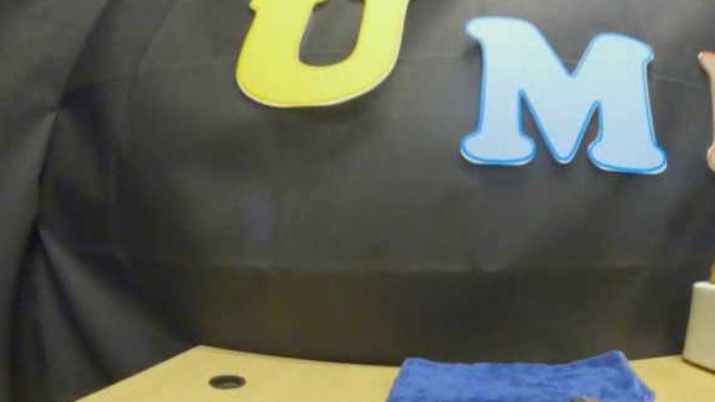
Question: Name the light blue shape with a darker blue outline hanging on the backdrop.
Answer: A cutout letter M

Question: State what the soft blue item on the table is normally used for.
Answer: Drying or wiping things

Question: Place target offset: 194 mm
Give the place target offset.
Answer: 194 mm

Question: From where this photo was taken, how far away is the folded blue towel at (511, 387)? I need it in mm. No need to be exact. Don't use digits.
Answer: Four hundred thirty-one millimetres

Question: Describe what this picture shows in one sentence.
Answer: A light tan tabletop with a blue towel and part of a white object stands in front of a black cloth backdrop decorated with colorful cutout letters.

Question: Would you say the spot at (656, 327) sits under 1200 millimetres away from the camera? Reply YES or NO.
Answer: YES

